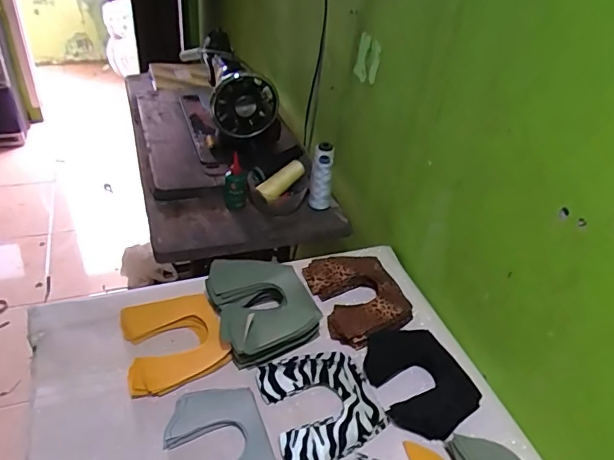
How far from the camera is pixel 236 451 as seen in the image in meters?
0.579

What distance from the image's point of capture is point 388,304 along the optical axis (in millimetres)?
766

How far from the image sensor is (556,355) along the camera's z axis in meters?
0.579

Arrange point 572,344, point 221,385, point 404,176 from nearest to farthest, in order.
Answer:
point 572,344 < point 221,385 < point 404,176

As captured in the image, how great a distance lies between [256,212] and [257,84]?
0.254m

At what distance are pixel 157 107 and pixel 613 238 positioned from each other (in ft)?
3.617

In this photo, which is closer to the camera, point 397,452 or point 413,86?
point 397,452

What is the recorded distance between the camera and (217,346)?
2.250 ft

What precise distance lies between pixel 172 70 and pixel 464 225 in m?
1.149

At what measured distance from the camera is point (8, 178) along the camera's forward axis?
2255 mm

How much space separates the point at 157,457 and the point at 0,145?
2.291m

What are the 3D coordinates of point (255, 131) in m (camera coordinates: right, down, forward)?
(-0.109, -0.210, 1.026)

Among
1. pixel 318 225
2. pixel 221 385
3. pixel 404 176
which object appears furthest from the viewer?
pixel 318 225

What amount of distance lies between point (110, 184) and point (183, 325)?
167.5 cm

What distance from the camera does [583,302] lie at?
1.728 ft

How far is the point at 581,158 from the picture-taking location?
51.8 centimetres

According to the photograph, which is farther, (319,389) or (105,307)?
(105,307)

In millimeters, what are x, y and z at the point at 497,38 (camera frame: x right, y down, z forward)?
(247, -248, 630)

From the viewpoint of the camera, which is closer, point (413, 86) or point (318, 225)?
point (413, 86)

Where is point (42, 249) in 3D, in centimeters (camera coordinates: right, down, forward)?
(-102.3, 7.4, 186.1)

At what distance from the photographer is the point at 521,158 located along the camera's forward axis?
602 millimetres

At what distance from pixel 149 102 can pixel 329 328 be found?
87.2 cm

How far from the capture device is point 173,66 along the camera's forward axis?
59.69 inches
